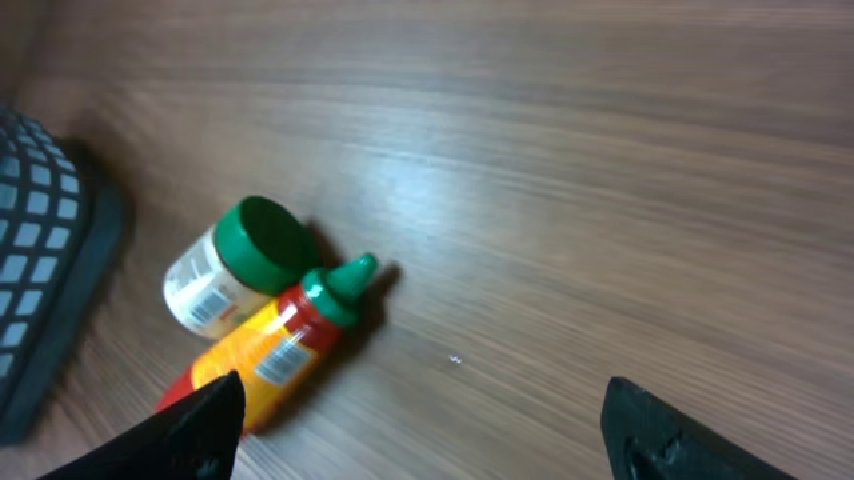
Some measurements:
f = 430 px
A stop to keep the barcode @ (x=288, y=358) from being shoved away by the gripper should go on which side of the barcode, left or right, in the camera's view? Left
After a vertical flip of this frame, where would the barcode appear: left or right? Left
